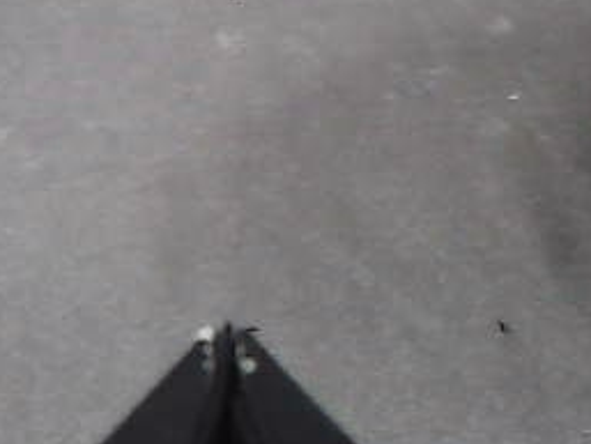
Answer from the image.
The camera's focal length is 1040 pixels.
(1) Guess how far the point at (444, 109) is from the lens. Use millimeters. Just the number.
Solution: 408
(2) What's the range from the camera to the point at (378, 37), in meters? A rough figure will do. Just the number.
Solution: 0.46
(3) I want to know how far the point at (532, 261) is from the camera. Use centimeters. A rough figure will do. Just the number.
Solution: 33
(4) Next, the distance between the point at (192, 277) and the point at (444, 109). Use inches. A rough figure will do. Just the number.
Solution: 5
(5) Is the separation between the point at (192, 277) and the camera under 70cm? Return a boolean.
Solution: True
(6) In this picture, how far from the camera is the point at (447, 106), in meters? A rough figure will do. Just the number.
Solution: 0.41
